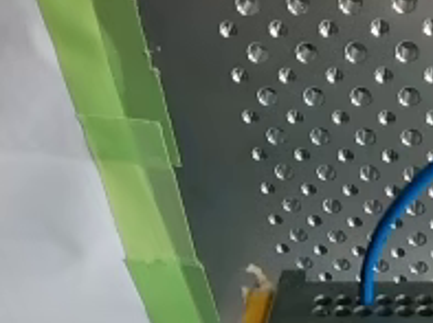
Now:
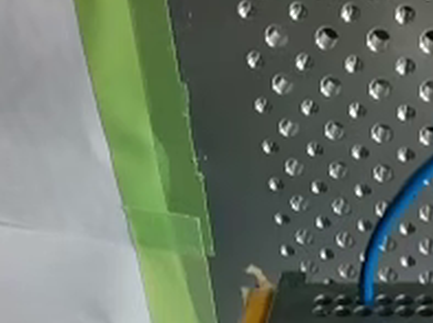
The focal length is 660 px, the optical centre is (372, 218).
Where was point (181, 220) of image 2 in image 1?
[141, 127]
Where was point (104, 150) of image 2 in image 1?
[48, 48]
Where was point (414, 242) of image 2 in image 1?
[395, 132]
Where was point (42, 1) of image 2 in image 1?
out of view
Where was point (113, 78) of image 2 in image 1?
out of view
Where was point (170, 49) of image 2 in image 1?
out of view
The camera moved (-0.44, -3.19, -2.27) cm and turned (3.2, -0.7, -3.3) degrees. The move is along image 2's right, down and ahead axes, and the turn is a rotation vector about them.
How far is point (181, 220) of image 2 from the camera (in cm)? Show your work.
Same point in image 1: (141, 127)
Lens distortion: small
With the camera's turn undone = (141, 127) rotated by (-3.2, 0.7, 3.3) degrees = (156, 152)
Disparity in y = 152 - 220 = -68 px
Pixels from centre = 152 - 218 = -66 px
Depth = (focal length * move down - pixels from centre * move ahead) / disparity = (660 * (-3.19) - (-66) * (-2.27)) / (-68) = (-2105.4 - 149.82) / (-68) = -2255.22 / (-68) = 33.2 cm
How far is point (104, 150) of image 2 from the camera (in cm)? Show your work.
Same point in image 1: (48, 48)
Lens distortion: small
With the camera's turn undone = (48, 48) rotated by (-3.2, 0.7, 3.3) degrees = (71, 70)
Disparity in y = 70 - 150 = -80 px
Pixels from centre = 70 - 218 = -148 px
Depth = (focal length * move down - pixels from centre * move ahead) / disparity = (660 * (-3.19) - (-148) * (-2.27)) / (-80) = (-2105.4 - 335.96) / (-80) = -2441.36 / (-80) = 30.5 cm
